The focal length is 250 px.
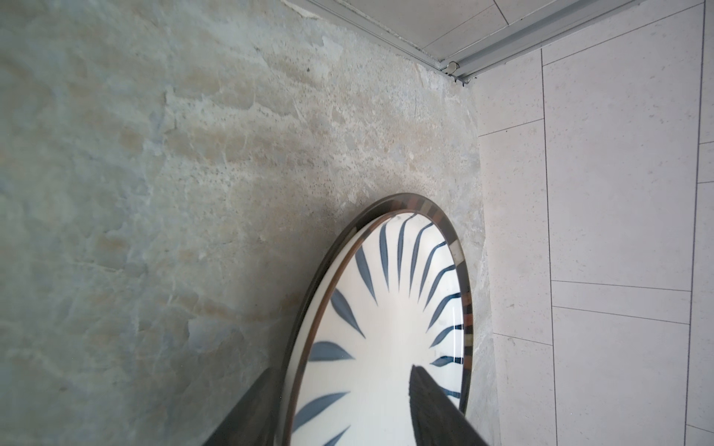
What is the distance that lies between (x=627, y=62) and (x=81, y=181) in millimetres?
474

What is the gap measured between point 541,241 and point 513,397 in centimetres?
26.6

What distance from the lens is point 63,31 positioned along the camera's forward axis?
78 millimetres

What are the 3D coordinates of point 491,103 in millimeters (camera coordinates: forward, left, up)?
(367, -217, 187)

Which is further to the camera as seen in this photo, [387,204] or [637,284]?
[637,284]

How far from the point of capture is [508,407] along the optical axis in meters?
0.44

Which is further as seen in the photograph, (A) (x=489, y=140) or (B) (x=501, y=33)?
(A) (x=489, y=140)

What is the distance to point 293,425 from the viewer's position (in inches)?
4.46

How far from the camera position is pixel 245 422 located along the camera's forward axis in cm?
6.5

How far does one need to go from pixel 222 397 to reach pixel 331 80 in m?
0.17

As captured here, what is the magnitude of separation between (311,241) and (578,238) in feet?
1.26

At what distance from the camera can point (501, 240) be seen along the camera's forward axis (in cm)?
39.6

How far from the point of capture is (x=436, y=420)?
0.07 metres

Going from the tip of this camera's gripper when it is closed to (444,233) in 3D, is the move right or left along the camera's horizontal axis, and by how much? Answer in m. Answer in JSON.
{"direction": "right", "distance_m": 0.086}

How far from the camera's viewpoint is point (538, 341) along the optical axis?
389 millimetres

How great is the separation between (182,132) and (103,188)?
0.03m

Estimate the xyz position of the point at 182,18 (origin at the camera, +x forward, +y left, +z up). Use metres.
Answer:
(0.100, 0.065, 0.083)

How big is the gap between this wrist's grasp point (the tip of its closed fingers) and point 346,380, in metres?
0.06

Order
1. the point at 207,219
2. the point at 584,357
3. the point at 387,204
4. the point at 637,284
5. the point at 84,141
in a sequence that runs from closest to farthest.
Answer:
the point at 84,141
the point at 207,219
the point at 387,204
the point at 637,284
the point at 584,357

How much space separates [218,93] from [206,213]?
5.0 centimetres

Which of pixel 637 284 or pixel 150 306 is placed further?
pixel 637 284

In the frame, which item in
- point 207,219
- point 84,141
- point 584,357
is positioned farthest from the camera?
point 584,357

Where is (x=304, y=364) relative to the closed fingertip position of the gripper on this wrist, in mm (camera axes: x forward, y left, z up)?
(5, 15, 4)

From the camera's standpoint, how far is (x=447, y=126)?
27.9cm

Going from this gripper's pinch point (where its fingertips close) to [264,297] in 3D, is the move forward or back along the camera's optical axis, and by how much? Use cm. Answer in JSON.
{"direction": "forward", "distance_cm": 2.9}

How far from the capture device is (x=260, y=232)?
0.401ft

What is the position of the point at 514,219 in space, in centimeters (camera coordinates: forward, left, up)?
(37.8, -25.9, 2.5)
